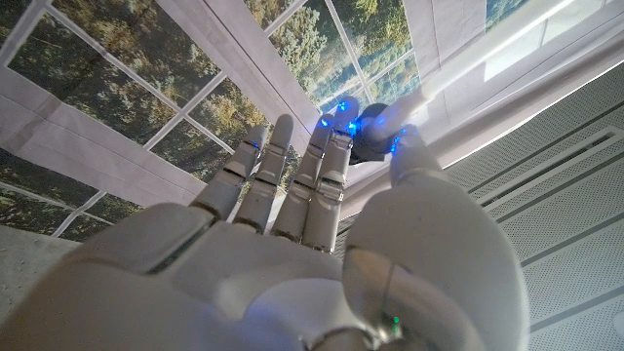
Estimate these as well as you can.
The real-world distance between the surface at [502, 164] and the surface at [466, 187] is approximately 21.1 cm.
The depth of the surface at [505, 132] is 63.7 cm.
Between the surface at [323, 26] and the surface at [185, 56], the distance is 23.7 cm.
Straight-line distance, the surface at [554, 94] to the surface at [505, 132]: 13.4 cm.
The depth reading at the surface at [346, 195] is 70.7 cm.
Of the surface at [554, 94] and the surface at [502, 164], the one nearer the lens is the surface at [554, 94].
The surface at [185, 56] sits 36.1 cm from the camera.
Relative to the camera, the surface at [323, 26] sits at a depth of 38.3 cm.
